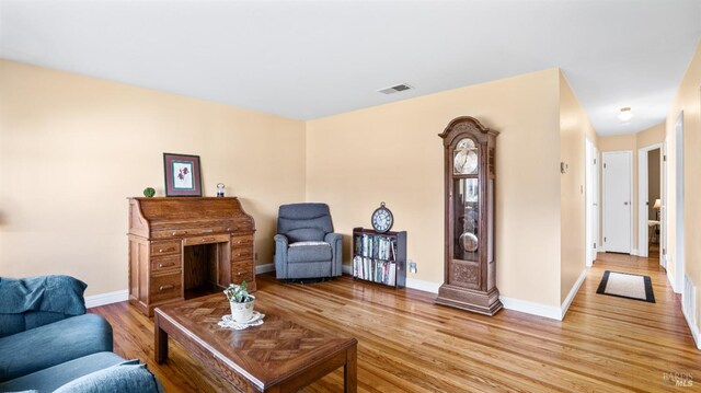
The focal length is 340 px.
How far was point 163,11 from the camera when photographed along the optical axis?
88.2 inches

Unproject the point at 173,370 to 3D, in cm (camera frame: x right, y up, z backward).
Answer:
(-117, -115, -226)

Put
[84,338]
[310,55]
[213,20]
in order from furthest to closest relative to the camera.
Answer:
[310,55] → [213,20] → [84,338]

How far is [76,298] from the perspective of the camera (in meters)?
2.07

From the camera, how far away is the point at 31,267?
3.18m

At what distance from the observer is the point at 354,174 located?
16.2 ft

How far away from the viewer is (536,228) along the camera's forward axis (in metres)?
3.30

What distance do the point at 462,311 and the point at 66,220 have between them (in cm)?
398

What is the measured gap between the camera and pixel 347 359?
1809 mm

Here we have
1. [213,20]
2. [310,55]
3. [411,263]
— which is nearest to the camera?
[213,20]

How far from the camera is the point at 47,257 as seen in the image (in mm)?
3254

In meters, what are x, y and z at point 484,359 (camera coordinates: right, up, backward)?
(0.94, -1.15, -2.41)

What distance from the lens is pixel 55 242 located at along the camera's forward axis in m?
3.29

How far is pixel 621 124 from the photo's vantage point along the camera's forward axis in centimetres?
542

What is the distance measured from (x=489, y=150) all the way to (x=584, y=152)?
2032mm

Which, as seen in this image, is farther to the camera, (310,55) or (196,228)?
(196,228)

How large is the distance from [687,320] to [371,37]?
12.1 feet

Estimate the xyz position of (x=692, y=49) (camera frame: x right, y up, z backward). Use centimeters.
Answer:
(276, 118, -277)

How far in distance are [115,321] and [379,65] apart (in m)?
3.34

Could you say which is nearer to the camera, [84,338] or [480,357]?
[84,338]

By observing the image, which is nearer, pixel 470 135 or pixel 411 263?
pixel 470 135

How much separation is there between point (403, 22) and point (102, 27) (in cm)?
215

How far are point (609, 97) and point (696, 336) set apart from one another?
2.67 metres
